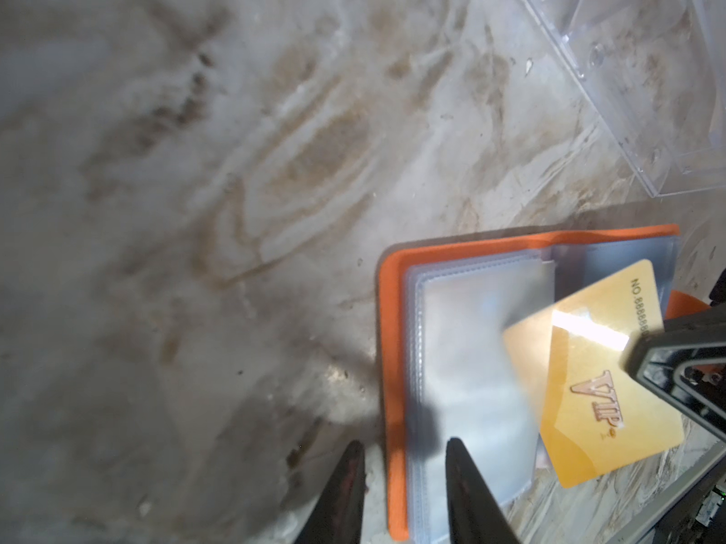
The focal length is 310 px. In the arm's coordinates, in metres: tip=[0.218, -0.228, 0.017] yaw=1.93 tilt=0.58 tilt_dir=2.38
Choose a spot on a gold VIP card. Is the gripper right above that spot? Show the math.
Gold VIP card: at (608, 424)
Going straight down, the gripper lands at: (393, 450)
Offset right in the picture ~ 0.085 m
Offset up in the picture ~ -0.006 m (as if seen from straight overhead; perspective puts the point's pixel above the landing spot)
Picture right, in the arm's axes = (cos(yaw), sin(yaw)) = (cos(1.93), sin(1.93)) = (-0.352, 0.936)
Picture up, in the arm's axes = (-sin(yaw), cos(yaw)) = (-0.936, -0.352)
Move = offset right * picture right + offset up * picture up = 0.085 * (-0.352, 0.936) + (-0.006) * (-0.936, -0.352) = (-0.024, 0.082) m
Goal = tip + move = (0.218, -0.228) + (-0.024, 0.082) = (0.194, -0.146) m
Distance to move = sqrt((-0.024)**2 + 0.082**2) = 0.085 m
Lined up (within 0.02 m)? 0.085 >= 0.02, so no
